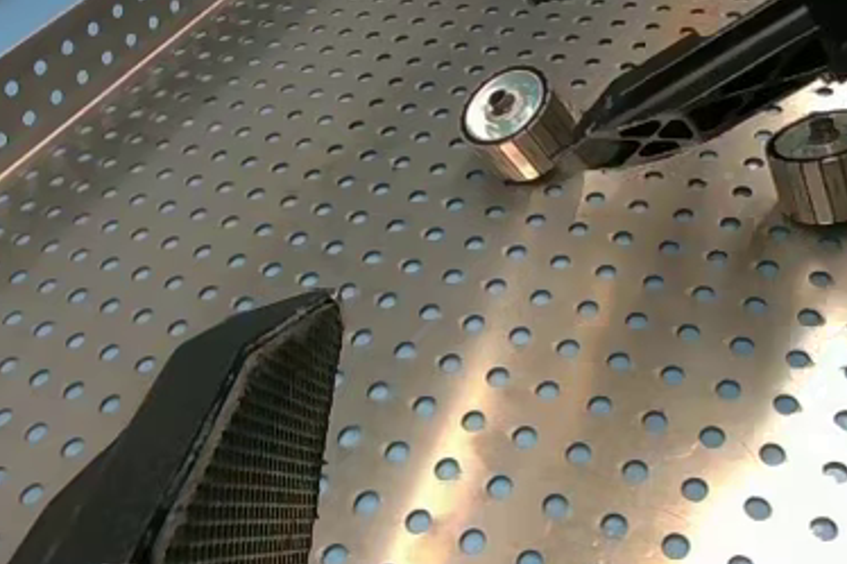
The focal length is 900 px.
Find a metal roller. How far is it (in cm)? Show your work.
Pixel: (836, 168)
Edges: (821, 114), (846, 220)
Apparent size = √((846 − 821)² + (220 − 114)²) = 109 px
Physical size ≈ 3.4 cm
Distance = focal length × physical size ÷ apparent size = 900 × 3.4 ÷ 109 = 28.1 cm
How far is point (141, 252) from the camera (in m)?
0.306
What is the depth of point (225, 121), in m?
0.361
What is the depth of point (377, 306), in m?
0.272
